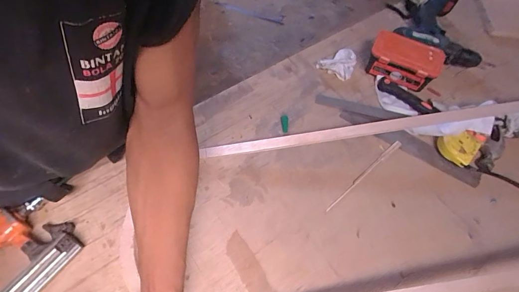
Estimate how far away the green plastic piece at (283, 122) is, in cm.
61.5
